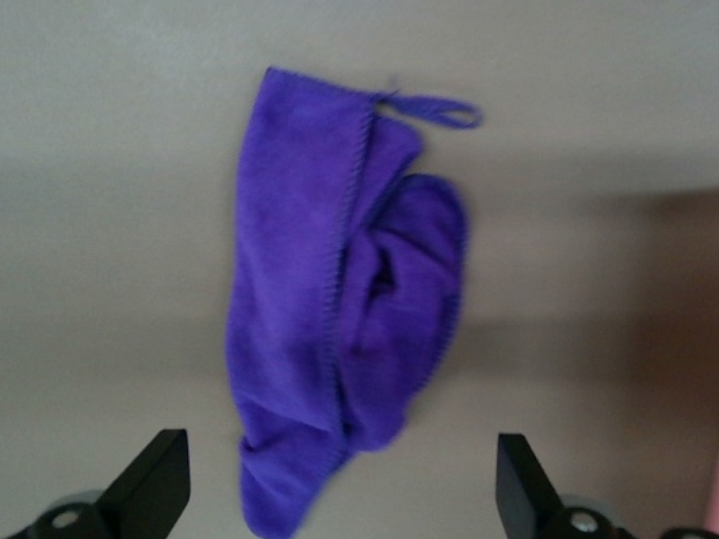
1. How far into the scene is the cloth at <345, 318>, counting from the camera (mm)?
236
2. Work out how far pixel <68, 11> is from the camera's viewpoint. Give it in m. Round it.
0.24
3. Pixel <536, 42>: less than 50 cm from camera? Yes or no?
Yes.
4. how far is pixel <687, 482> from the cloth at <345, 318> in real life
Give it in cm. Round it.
21
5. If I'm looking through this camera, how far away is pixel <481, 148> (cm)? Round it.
24
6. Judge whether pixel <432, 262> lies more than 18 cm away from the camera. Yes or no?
Yes.
